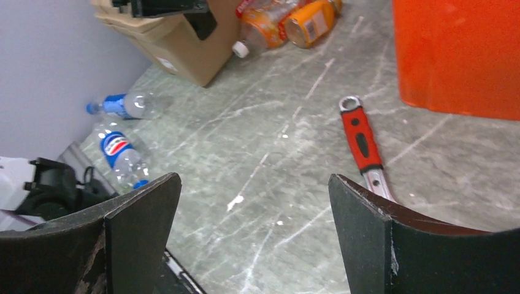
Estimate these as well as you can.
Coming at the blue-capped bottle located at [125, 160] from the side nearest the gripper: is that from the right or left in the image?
Right.
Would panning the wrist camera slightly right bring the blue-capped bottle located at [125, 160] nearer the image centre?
No.
